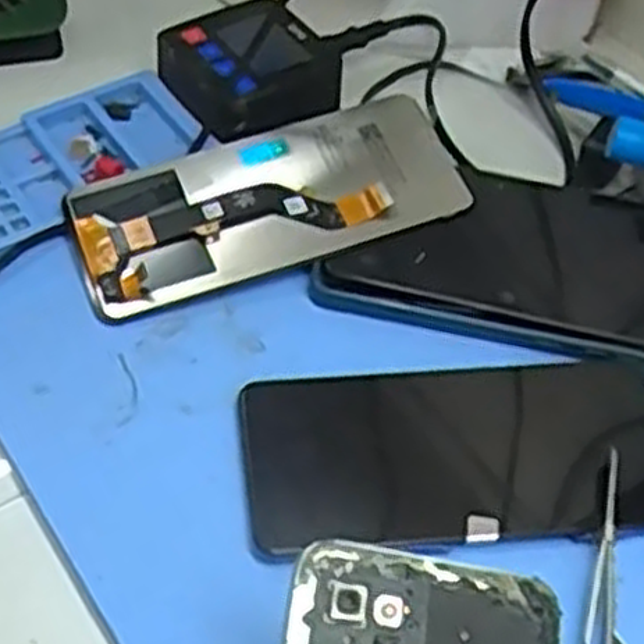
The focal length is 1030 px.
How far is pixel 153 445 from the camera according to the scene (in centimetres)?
37.3

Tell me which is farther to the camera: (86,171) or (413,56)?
(413,56)

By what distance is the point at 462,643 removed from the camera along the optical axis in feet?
0.92

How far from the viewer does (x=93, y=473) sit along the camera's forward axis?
362 millimetres

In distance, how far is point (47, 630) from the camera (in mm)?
332

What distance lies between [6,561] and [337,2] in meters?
0.41

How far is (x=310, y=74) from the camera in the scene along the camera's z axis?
1.548 ft

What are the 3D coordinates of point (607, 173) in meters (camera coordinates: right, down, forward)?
(0.132, -0.069, 0.489)

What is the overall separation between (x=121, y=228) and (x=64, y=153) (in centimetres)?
6.7

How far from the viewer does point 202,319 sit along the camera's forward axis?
41.1cm

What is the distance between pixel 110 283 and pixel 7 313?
0.04 meters

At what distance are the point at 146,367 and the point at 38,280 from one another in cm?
6.1

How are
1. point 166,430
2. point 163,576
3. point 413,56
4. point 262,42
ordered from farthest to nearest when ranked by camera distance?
point 413,56 → point 262,42 → point 166,430 → point 163,576

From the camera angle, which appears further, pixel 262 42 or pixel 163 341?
pixel 262 42

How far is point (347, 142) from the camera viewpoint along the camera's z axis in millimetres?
454

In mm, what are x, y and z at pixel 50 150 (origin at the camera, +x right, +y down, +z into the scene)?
(-123, -77, 461)

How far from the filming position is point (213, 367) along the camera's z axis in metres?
0.40

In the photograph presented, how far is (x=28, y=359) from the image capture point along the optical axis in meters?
0.39

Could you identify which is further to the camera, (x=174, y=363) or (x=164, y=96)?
(x=164, y=96)

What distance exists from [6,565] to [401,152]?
236mm

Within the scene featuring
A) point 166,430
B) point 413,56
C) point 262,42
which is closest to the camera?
point 166,430

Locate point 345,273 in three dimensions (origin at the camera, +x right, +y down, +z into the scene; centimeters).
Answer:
(1.0, -2.0, 42.5)

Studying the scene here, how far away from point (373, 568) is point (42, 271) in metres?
0.20
